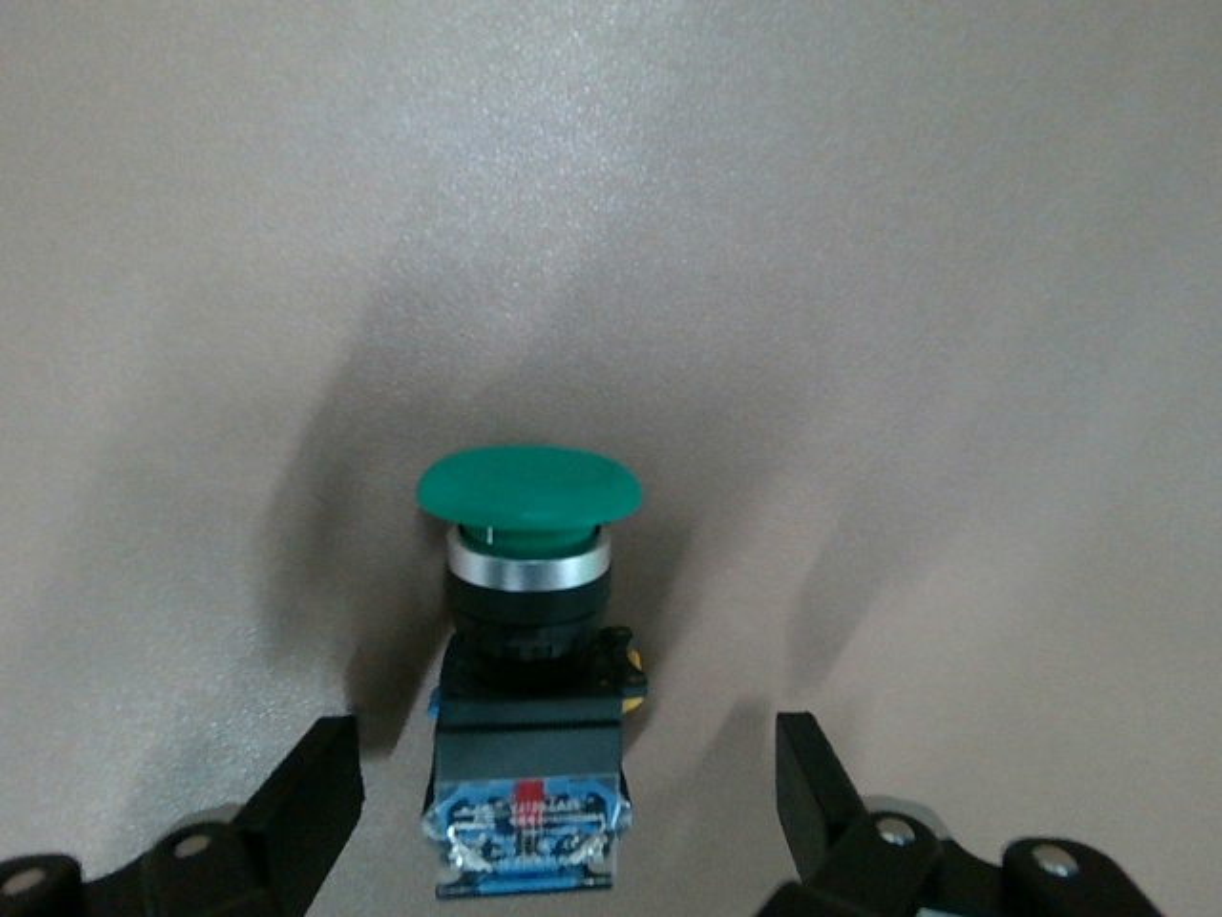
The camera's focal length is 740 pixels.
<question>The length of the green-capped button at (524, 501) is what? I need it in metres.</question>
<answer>0.037 m.</answer>
